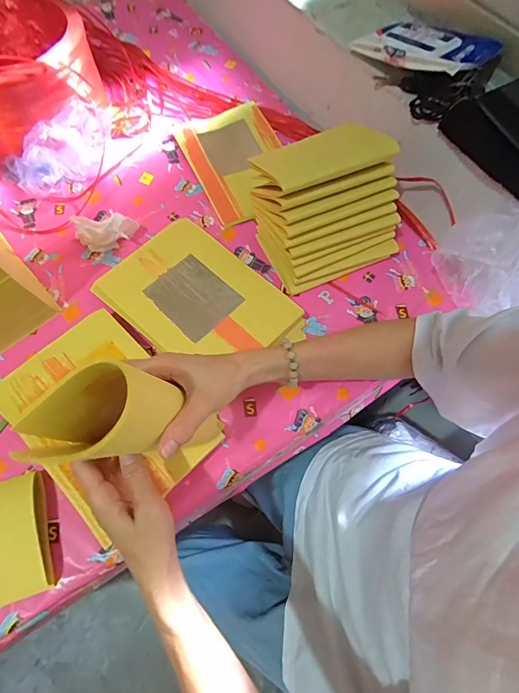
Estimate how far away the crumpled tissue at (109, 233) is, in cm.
52.7
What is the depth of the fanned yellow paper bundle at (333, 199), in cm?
49.2
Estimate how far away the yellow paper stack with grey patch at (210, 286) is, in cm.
48.7
